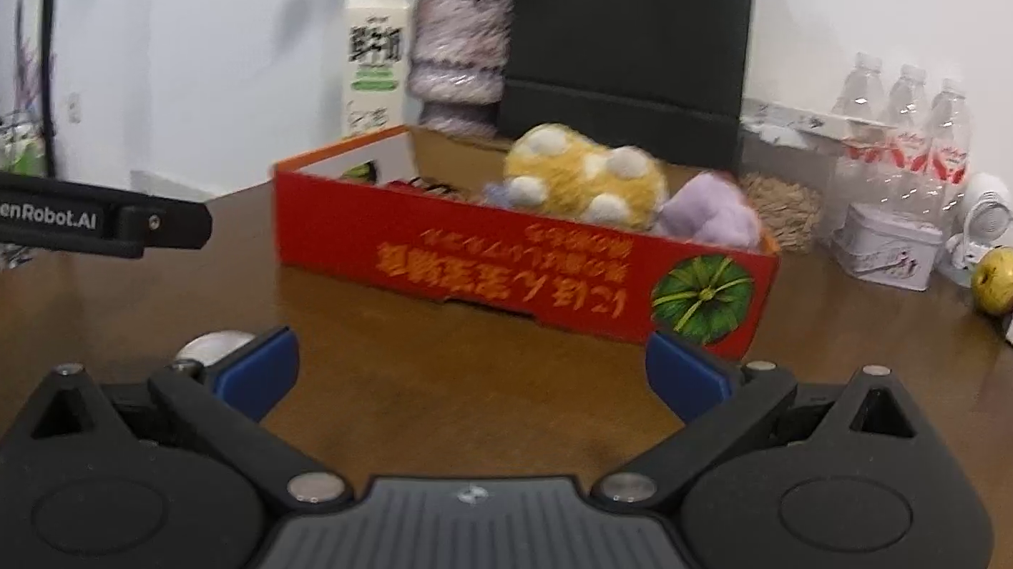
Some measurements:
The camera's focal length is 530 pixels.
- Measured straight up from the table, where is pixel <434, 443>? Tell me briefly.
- It's 0.0 cm up.
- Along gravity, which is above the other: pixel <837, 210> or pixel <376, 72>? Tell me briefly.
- Pixel <376, 72> is higher.
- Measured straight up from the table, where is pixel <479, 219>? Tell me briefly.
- Its height is 6.2 cm.
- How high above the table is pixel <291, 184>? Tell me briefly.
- It's 6.3 cm up.
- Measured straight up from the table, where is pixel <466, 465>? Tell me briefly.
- It's 0.0 cm up.
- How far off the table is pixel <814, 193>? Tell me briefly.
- Its height is 6.4 cm.
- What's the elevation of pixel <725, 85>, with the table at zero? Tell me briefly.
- Its height is 15.2 cm.
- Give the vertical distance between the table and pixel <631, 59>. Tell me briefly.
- Its height is 16.2 cm.
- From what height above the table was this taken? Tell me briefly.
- It's 16.2 cm up.
